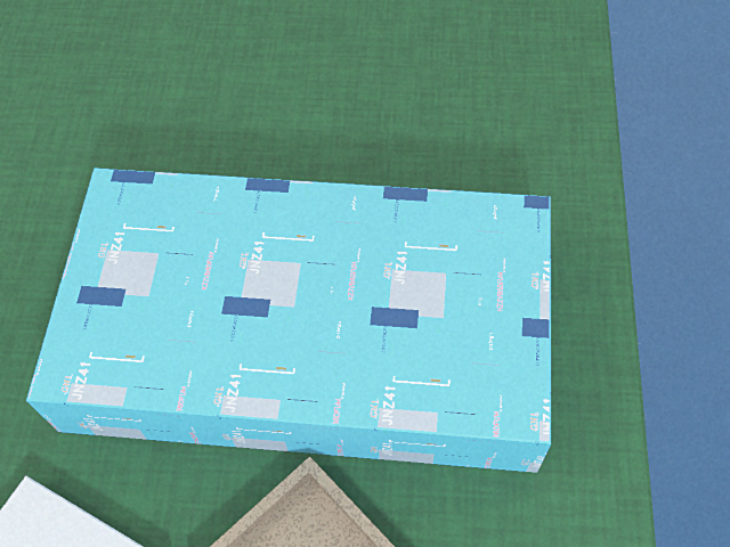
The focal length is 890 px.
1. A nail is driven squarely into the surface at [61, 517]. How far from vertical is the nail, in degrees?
0 deg
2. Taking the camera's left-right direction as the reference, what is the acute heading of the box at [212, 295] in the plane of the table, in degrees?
6 deg
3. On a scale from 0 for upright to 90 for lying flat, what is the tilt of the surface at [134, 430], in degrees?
0 deg
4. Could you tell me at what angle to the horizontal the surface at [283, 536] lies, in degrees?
0 deg
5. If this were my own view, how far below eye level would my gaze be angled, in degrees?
61 deg
